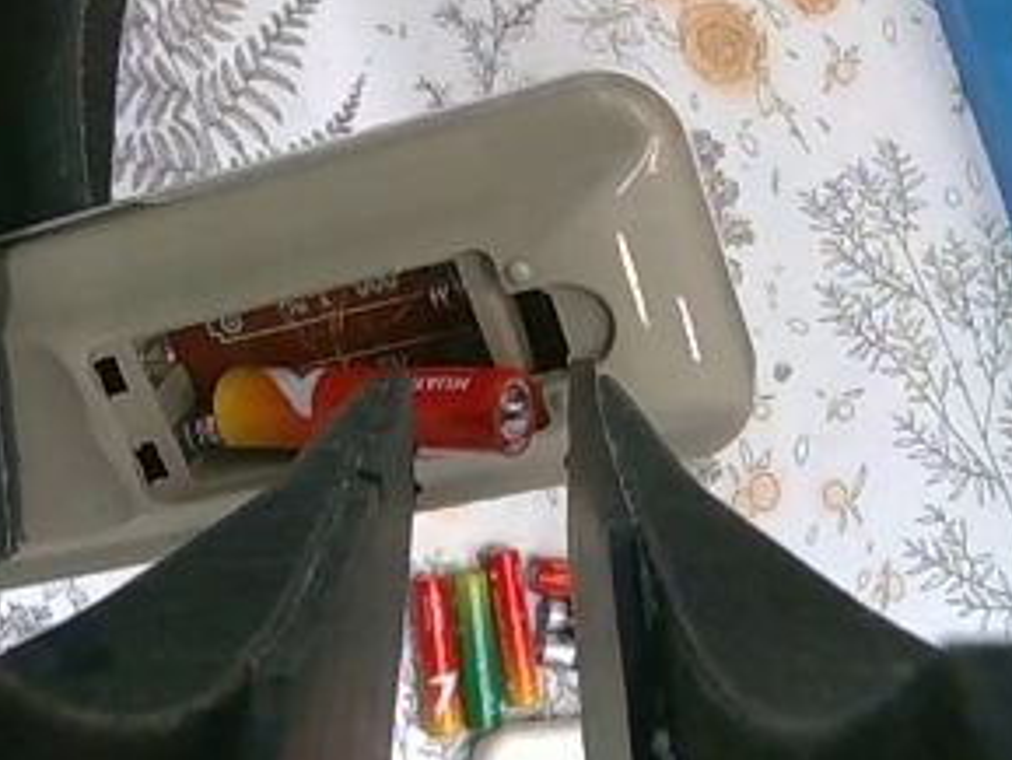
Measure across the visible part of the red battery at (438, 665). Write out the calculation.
Actual size: about 4.2 cm
Opposite edges: (432, 578), (443, 735)
Size in pixels = sqrt((443 - 432)^2 + (735 - 578)^2) = 157 px
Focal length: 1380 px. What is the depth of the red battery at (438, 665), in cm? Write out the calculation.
Distance = focal length * actual size / size in pixels = 1380 * 4.2 / 157 = 36.9 cm
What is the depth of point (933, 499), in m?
0.434
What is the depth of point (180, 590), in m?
0.087
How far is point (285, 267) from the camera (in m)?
0.164
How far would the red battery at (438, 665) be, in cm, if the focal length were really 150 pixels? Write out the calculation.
Distance = focal length * actual size / size in pixels = 150 * 4.2 / 157 = 4.0 cm
